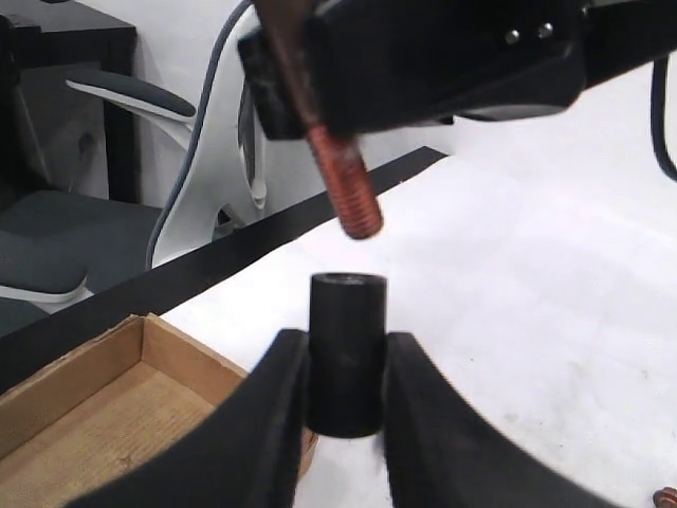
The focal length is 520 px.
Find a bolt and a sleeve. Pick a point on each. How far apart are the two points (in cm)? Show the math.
Bolt: at (348, 191), depth ≈ 10.2 cm
Sleeve: at (346, 319), depth ≈ 11.1 cm
Gap across the image ≈ 2.7 cm
Depth gap = 11.1 - 10.2 = 0.9 cm
Distance = sqrt(gap across the image^2 + depth gap^2) = sqrt(2.7^2 + 0.9^2) = 2.8 cm
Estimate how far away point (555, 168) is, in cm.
72.6
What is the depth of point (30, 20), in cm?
101.2
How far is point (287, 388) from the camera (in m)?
0.090
